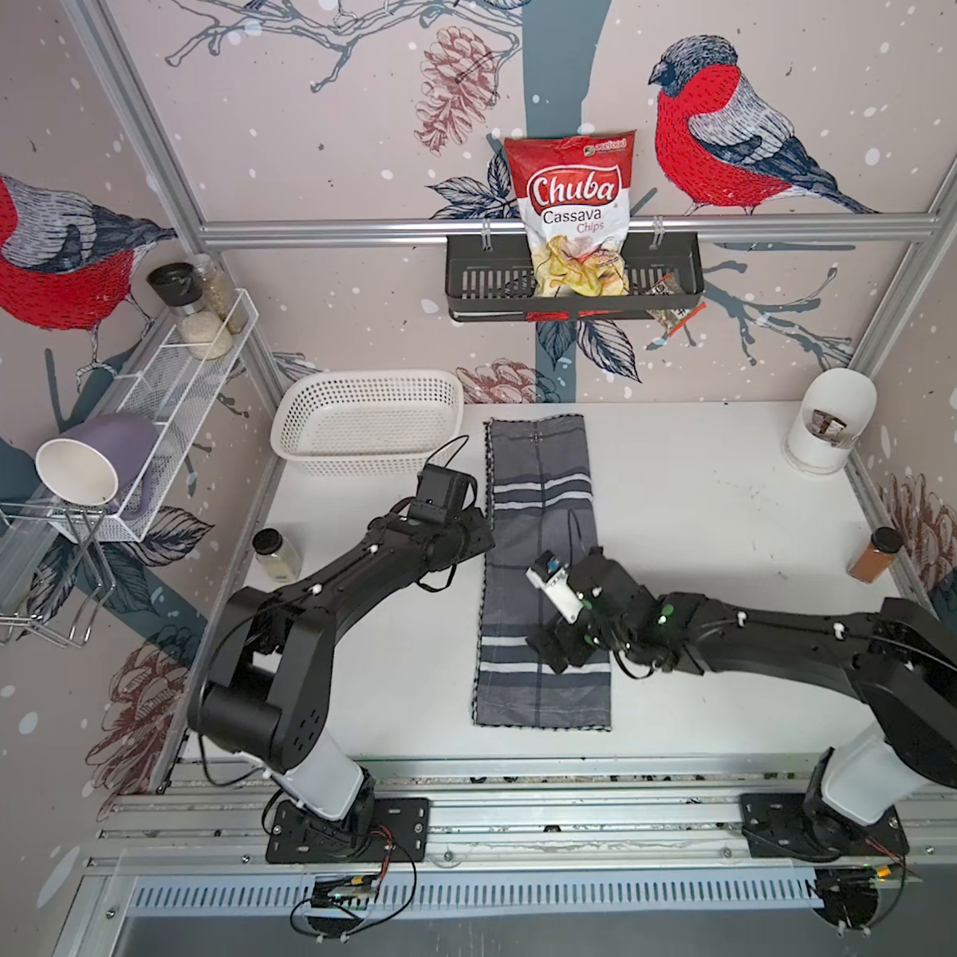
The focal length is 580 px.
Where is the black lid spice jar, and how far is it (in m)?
(179, 284), 0.791 m
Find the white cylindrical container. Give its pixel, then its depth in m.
(838, 404), 1.079 m
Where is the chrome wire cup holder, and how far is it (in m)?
(40, 571), 0.676 m
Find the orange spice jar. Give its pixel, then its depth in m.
(880, 554), 0.917 m
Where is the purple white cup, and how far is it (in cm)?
(97, 462), 61.9 cm
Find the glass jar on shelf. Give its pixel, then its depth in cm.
(217, 289), 86.2 cm
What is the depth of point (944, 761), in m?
0.445
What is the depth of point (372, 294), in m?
1.081
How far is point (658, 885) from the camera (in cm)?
71.3
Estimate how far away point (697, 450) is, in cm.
115.7
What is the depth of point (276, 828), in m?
0.745
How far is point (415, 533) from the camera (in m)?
0.669
